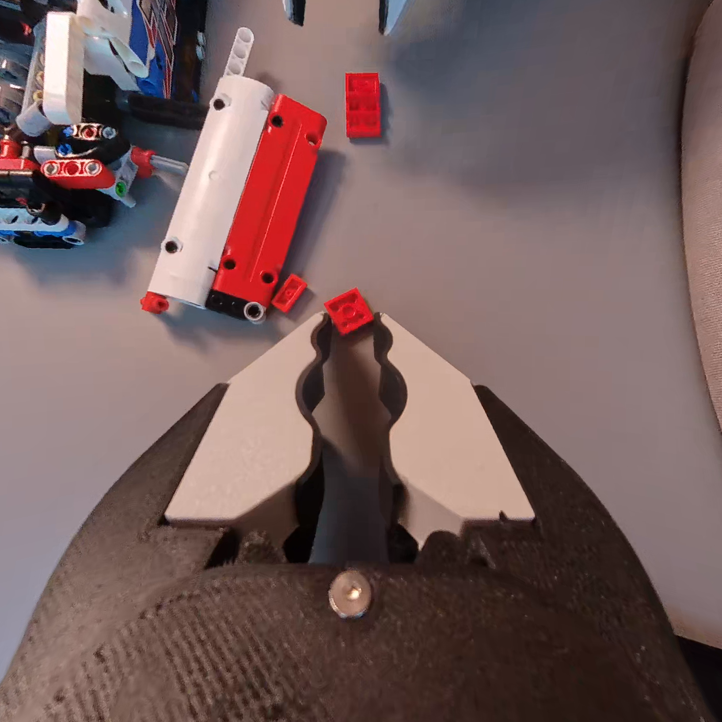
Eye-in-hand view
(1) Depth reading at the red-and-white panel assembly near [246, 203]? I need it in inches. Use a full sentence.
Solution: The depth of the red-and-white panel assembly near [246, 203] is 5.7 inches.
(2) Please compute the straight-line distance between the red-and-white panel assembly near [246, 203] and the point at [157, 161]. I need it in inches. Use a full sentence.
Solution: Between the red-and-white panel assembly near [246, 203] and the point at [157, 161], the distance is 1.6 inches.
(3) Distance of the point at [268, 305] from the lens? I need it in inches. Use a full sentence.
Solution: Looking through the camera, the point at [268, 305] is about 6.1 inches away.
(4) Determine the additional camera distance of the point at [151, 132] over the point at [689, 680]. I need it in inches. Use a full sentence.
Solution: From the viewpoint, the point at [151, 132] is farther than the point at [689, 680] by approximately 4.6 inches.
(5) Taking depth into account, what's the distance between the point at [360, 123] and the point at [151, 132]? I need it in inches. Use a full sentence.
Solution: The segment joining the point at [360, 123] and the point at [151, 132] has a length of 3.9 inches.
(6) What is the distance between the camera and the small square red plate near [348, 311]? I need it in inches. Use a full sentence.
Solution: The z-distance from the camera to the small square red plate near [348, 311] is 6.0 inches.
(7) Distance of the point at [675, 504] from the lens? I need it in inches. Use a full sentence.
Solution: The z-distance from the camera to the point at [675, 504] is 5.9 inches.
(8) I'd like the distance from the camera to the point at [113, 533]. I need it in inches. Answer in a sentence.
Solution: The camera's distance to the point at [113, 533] comes out to 2.4 inches.
